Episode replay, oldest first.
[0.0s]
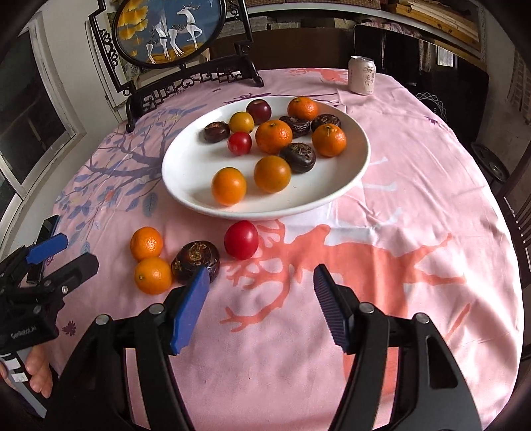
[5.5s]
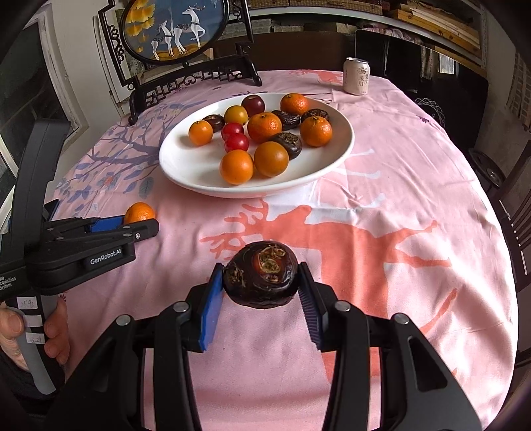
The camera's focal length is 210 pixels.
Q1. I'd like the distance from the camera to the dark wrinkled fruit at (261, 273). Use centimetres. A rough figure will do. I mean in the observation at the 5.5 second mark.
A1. 11 cm

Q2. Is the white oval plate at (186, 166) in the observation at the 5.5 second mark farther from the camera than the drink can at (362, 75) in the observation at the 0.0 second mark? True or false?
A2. false

